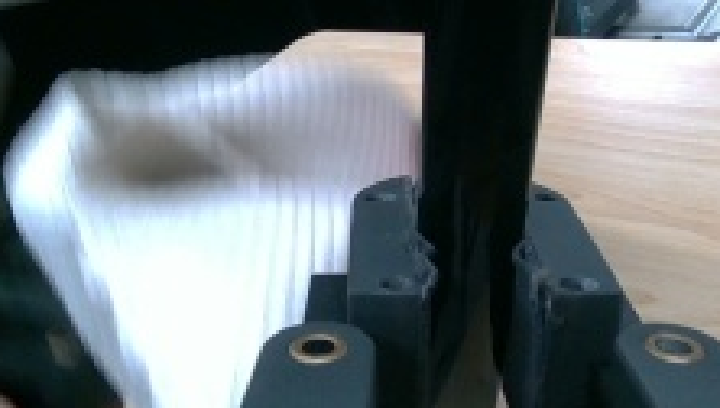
Check which of the surface at (37, 393) and the surface at (562, 386) is farther from the camera. Reply in plain English.
Checking the surface at (37, 393) against the surface at (562, 386), the farther from the camera turns out to be the surface at (37, 393).
Along the viewing direction, how far away is the surface at (527, 383)? Reply in plain English.
From where the picture was taken, the surface at (527, 383) is about 3.2 inches away.
If you stretched a string from the surface at (338, 348) straight to the surface at (37, 393), how long would it be? Reply in plain English.
Measured in 3D, the distance from the surface at (338, 348) to the surface at (37, 393) is 3.4 inches.
Which of these is closer to the viewer: the surface at (283, 331) or the surface at (630, 173)? Reply in plain English.
Between the surface at (283, 331) and the surface at (630, 173), the one that comes first in depth is the surface at (283, 331).
